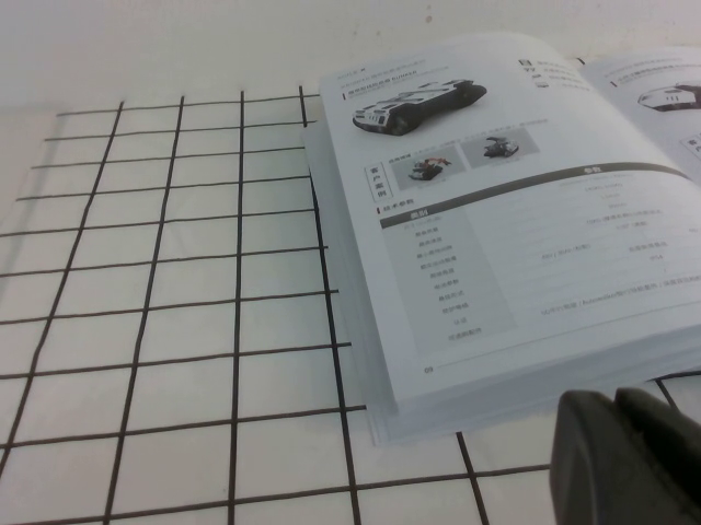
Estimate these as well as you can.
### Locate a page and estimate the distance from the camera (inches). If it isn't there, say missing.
<515, 218>, 13.3in

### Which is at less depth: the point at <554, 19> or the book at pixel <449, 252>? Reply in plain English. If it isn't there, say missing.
From the camera's viewpoint, the closer of the point at <554, 19> and the book at pixel <449, 252> is the book at pixel <449, 252>.

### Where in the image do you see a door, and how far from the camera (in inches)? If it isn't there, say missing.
missing

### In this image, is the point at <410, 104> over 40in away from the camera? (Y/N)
N

